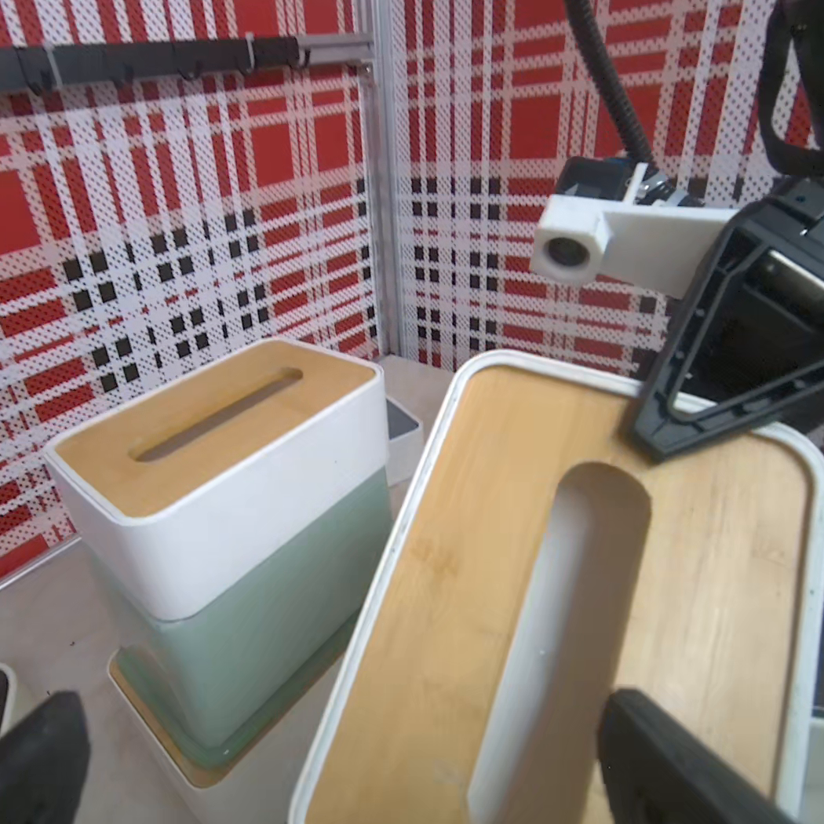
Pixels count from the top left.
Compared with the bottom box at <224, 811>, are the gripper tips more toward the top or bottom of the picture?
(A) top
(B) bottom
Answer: A
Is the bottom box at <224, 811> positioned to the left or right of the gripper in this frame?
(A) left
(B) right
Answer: A
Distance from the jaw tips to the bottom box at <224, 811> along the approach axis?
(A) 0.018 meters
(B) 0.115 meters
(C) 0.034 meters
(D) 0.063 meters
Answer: B
